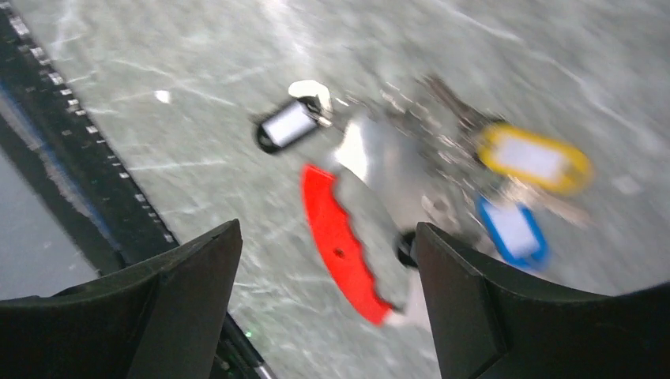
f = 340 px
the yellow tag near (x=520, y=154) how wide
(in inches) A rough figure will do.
It's about 1 inch across.

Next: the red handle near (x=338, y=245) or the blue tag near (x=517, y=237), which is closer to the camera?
Pretty sure it's the blue tag.

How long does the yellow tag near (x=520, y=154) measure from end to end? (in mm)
It's about 53 millimetres long.

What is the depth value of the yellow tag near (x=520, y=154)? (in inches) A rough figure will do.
Looks like 6 inches.

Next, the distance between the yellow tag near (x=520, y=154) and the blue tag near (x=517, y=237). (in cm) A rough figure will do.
Roughly 4 centimetres in a straight line.

